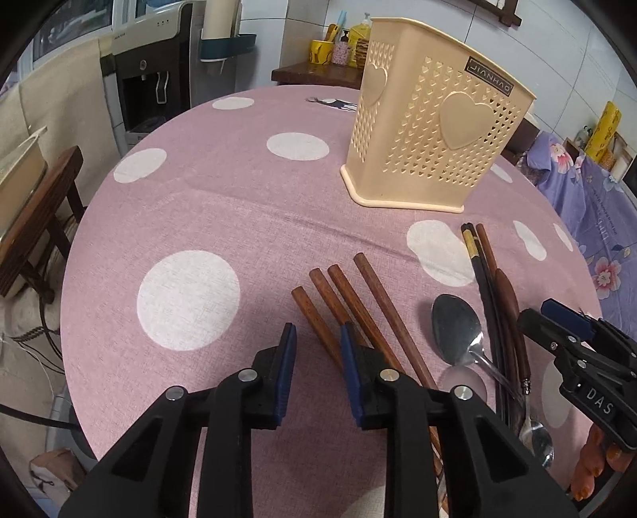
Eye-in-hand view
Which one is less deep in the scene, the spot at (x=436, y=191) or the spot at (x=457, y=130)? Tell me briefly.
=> Closer: the spot at (x=457, y=130)
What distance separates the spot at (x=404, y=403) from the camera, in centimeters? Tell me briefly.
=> Depth: 6.1 cm.
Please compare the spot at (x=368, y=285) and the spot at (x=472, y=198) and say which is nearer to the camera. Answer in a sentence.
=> The spot at (x=368, y=285) is closest.
